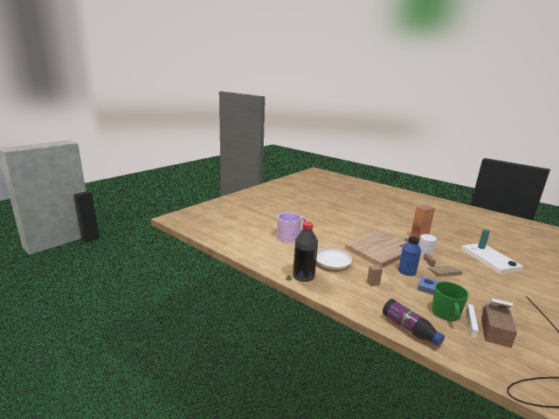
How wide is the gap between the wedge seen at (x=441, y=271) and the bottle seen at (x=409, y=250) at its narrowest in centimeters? 5.1
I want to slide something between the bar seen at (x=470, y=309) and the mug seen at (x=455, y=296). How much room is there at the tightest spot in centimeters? 1.5
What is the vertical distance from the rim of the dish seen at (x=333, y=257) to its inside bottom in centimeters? 1.9
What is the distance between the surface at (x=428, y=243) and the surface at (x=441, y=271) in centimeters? 12.1
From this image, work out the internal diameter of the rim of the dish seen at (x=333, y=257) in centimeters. 12.1
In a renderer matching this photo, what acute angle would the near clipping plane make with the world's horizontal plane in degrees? 68
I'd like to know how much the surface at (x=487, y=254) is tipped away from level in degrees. 0
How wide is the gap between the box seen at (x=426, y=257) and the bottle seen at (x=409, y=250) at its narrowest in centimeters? 6.8
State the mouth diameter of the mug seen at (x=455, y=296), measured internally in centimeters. 7.6
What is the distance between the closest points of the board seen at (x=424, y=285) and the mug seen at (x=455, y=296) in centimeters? 3.5
